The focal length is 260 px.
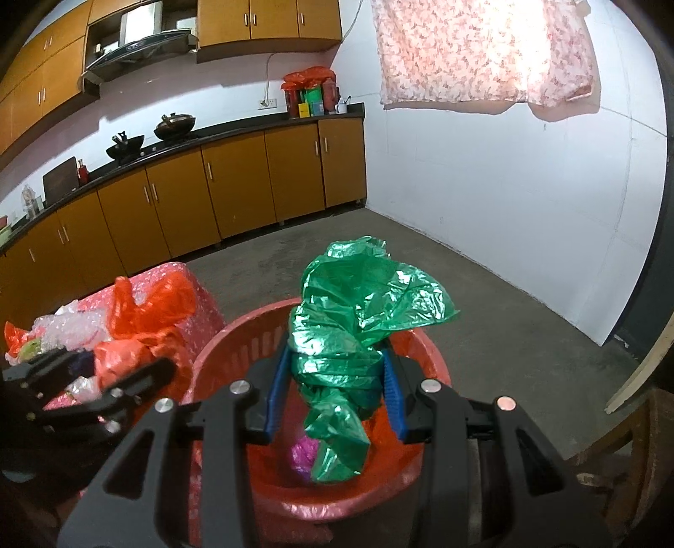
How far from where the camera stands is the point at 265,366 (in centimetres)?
8.9

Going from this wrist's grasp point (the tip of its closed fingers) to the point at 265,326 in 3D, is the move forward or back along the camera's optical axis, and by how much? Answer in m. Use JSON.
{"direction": "forward", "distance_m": 0.211}

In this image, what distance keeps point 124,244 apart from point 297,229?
1255 mm

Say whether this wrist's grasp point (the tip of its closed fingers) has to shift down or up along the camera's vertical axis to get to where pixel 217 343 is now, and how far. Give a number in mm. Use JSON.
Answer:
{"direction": "down", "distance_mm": 47}

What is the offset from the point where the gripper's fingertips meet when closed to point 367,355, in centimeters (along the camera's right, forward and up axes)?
(1.1, -3.4, 0.6)

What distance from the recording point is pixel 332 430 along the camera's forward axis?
0.257 feet

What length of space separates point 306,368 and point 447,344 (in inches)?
35.39

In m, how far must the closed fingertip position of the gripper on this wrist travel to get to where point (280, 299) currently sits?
1.09

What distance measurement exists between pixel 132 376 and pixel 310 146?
1.78m

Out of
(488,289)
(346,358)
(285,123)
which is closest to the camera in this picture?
(346,358)

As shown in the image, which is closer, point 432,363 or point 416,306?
point 416,306

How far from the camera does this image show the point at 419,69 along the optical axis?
1.03 meters

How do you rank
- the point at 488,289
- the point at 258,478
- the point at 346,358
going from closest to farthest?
the point at 346,358 < the point at 258,478 < the point at 488,289

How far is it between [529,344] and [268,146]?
5.810 feet

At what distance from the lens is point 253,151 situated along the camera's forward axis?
1.46 m

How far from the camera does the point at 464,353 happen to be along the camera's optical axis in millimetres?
810

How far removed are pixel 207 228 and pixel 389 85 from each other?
58.69 inches

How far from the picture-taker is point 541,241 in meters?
0.87

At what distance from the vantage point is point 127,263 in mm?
1340

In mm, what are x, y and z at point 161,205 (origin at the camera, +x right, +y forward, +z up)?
(-1100, 1316, 440)

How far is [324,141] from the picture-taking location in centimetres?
163.5

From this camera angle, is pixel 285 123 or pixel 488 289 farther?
pixel 285 123

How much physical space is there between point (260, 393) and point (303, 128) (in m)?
1.79

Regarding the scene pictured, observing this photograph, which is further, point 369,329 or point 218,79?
point 218,79

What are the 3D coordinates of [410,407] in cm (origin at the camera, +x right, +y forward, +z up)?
(2.2, 6.9, -4.0)

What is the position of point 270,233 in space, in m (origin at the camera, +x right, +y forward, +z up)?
(-0.470, 1.797, 0.295)

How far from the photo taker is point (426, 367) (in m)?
0.26
